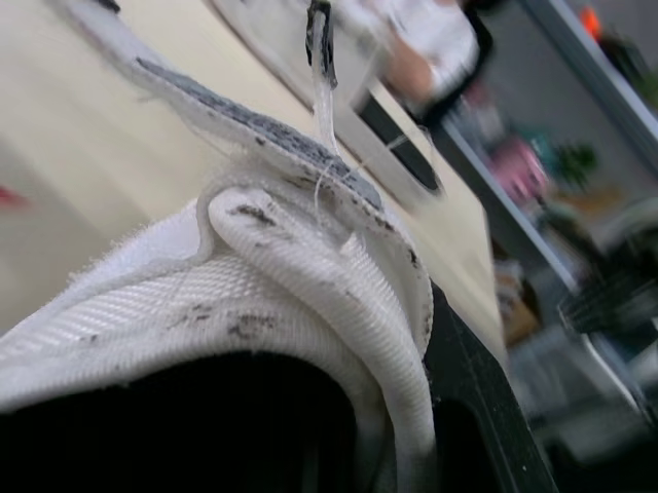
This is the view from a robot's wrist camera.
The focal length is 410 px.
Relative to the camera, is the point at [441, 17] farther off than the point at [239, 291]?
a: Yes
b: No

a

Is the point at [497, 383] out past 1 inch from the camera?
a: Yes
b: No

a

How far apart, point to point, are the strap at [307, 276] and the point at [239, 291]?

0.4 inches

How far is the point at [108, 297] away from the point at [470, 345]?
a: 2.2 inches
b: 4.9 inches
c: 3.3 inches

a

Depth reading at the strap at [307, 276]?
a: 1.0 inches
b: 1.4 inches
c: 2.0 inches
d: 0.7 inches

c

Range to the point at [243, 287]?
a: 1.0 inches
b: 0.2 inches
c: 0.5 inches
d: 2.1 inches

d

